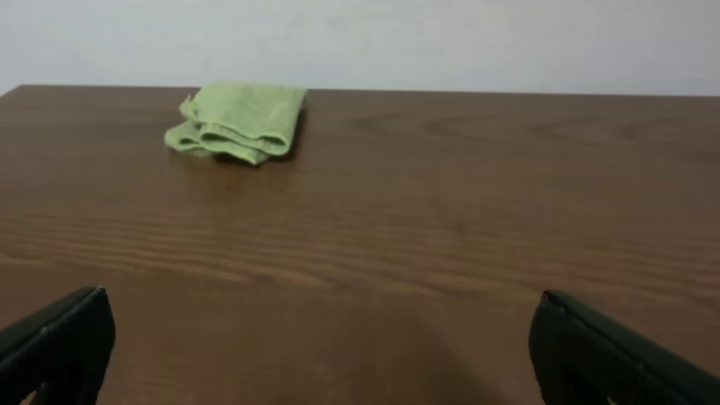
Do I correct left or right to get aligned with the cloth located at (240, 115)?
That's left.
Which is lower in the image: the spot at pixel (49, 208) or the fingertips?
In the image, the fingertips appear lower than the spot at pixel (49, 208).
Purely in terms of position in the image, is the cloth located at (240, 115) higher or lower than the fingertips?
In the image, the cloth located at (240, 115) appears higher than the fingertips.
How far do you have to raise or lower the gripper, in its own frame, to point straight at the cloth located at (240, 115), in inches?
Go 4.1 inches down.
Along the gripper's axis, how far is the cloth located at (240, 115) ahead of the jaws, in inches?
It's 14.8 inches.
